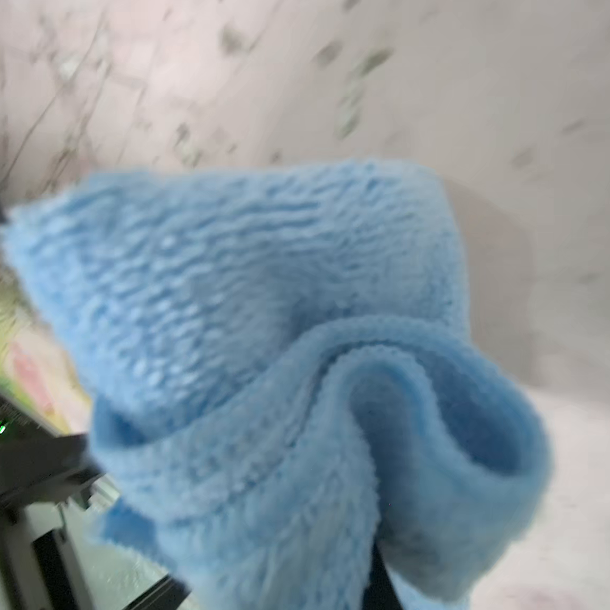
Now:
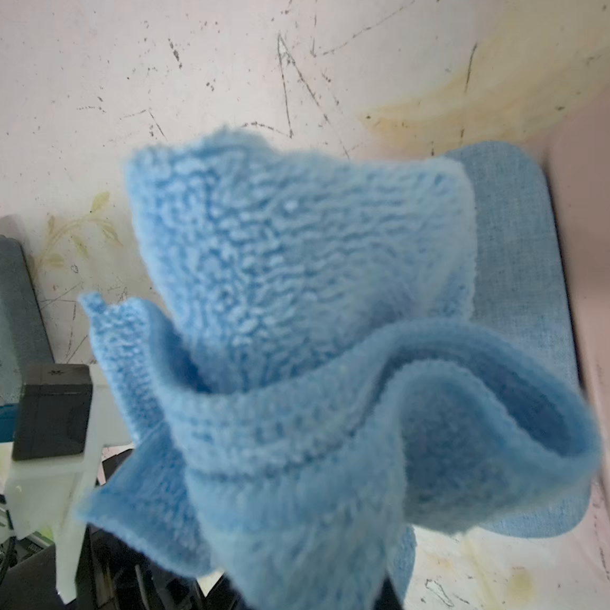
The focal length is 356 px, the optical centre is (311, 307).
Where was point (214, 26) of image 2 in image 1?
out of view
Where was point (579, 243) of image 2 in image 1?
out of view
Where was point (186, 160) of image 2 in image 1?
moved
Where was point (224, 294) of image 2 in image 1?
moved
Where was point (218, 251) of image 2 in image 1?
moved
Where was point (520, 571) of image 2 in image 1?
out of view
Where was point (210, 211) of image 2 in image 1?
moved
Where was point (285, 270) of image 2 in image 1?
moved
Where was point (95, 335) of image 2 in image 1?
moved
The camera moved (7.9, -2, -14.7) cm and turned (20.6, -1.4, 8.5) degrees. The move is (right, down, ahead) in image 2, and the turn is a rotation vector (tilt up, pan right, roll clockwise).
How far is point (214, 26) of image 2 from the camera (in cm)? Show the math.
Same point in image 1: out of view, so can't triangulate
Depth by eye ≈ 21.6 cm
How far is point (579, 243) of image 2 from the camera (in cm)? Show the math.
Same point in image 1: out of view, so can't triangulate
Depth by eye ≈ 13.3 cm
